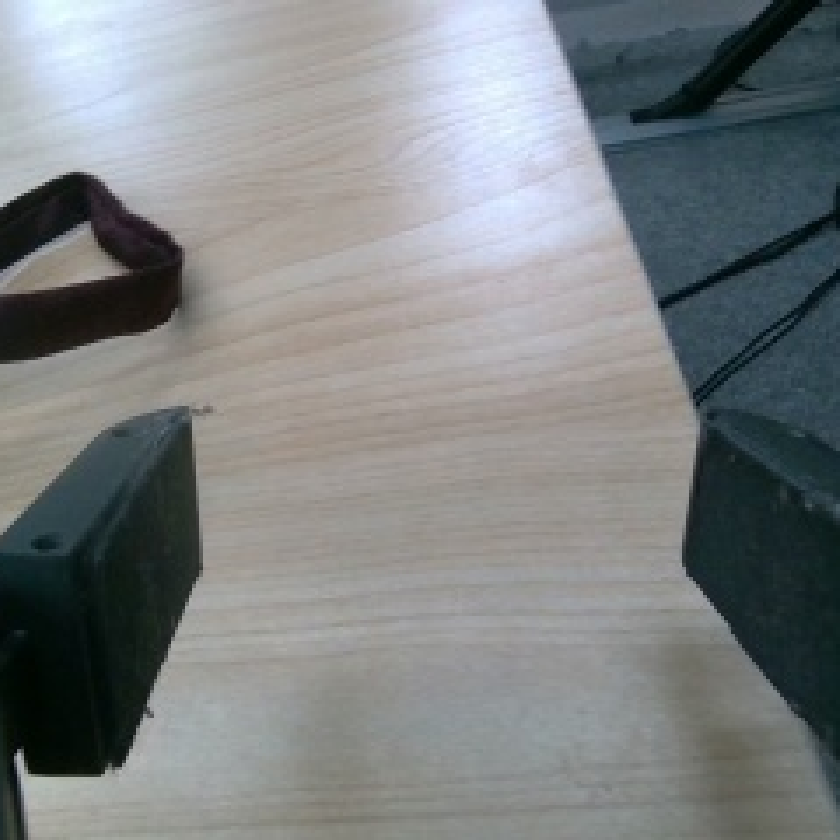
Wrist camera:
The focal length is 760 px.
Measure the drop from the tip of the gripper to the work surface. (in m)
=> The tips are 0.029 m up.
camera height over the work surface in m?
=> The camera is at 0.122 m.
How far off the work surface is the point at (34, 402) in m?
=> It's 0.000 m up.
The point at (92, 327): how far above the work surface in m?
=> It's 0.017 m up.
